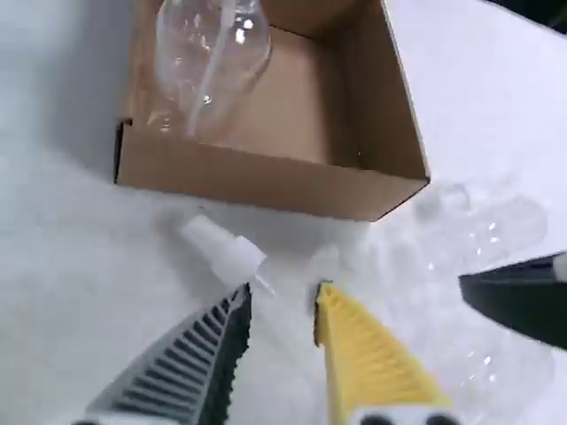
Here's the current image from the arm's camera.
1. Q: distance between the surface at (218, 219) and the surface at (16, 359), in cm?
I'd say 10.7cm.
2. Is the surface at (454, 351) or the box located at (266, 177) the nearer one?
the box located at (266, 177)
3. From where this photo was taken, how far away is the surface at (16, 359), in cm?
15.3cm, roughly.
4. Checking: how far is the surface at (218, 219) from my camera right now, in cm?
Roughly 21.7cm.
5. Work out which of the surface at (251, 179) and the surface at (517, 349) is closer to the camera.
That would be the surface at (251, 179).
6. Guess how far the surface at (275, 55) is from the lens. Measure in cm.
Its depth is about 28.8cm.
